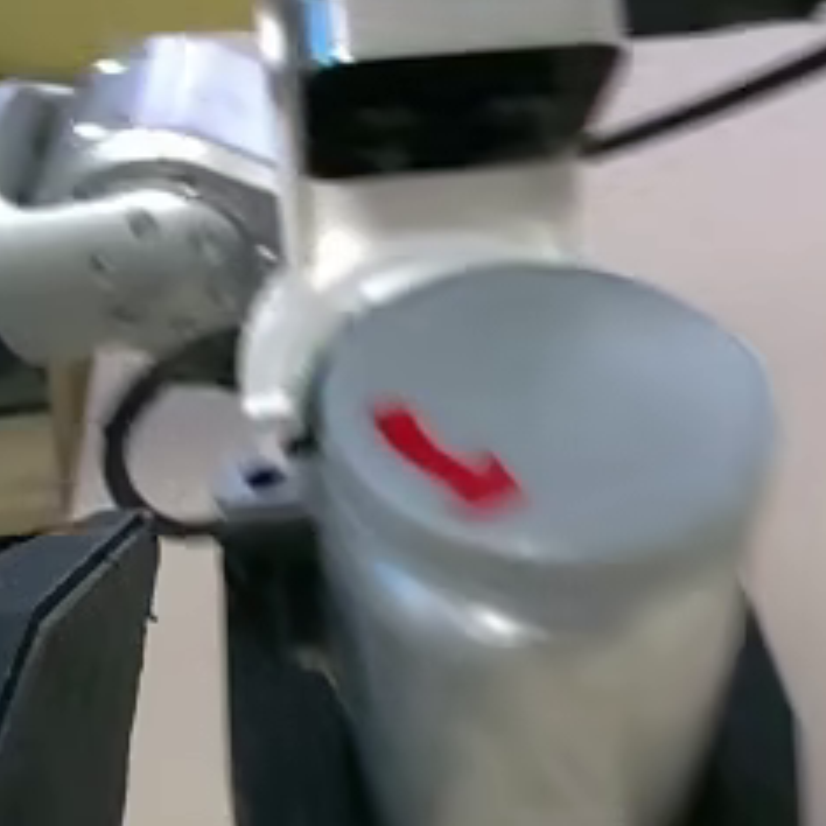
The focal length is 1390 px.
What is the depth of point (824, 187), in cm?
56.4
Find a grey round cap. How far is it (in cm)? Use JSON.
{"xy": [523, 418], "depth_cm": 15.0}
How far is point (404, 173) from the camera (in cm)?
20.8
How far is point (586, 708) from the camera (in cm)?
15.2
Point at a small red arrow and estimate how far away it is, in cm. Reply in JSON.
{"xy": [484, 488], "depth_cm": 14.3}
